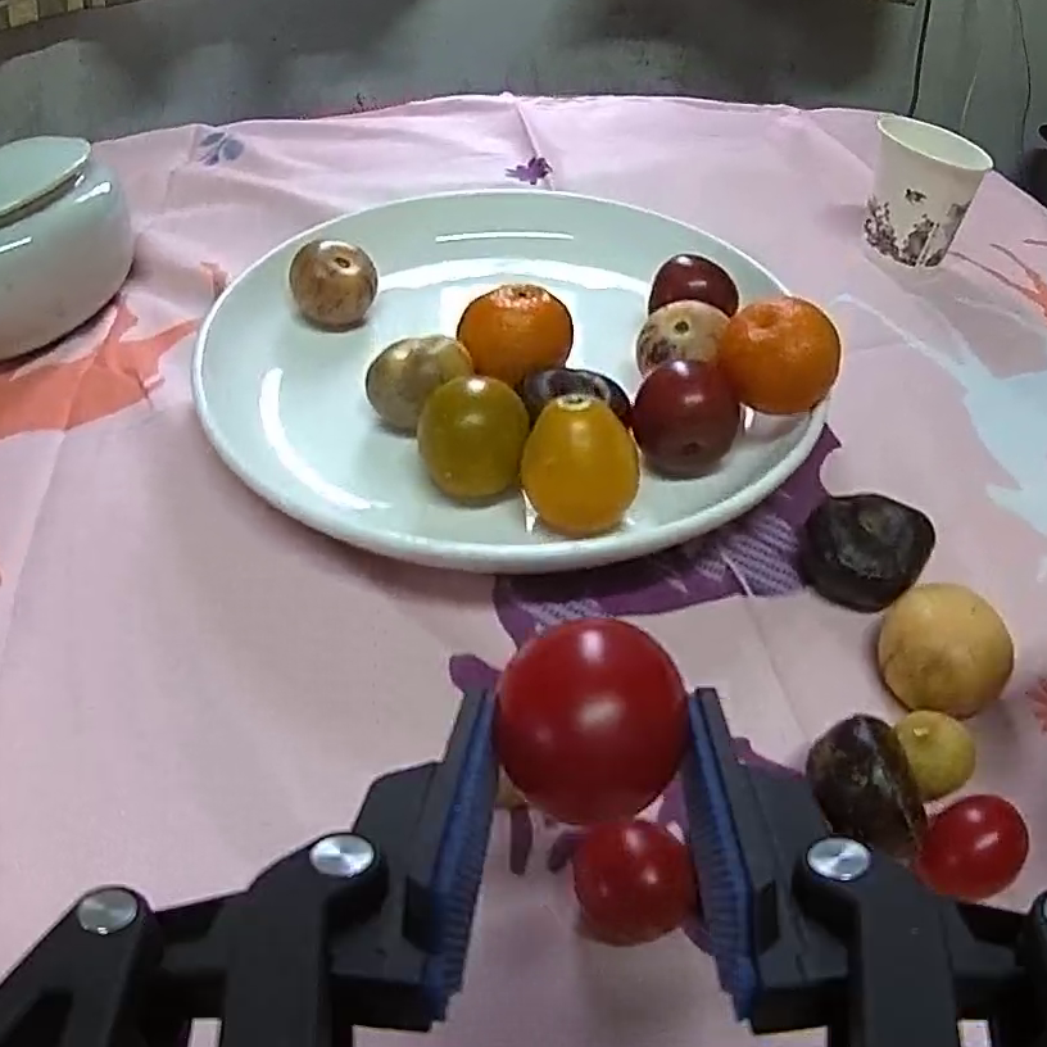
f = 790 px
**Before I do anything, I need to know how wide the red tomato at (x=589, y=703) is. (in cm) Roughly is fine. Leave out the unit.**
3

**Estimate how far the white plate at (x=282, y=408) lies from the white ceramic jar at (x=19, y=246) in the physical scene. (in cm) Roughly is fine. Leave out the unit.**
17

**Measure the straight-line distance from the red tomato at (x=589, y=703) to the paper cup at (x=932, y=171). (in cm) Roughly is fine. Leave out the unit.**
39

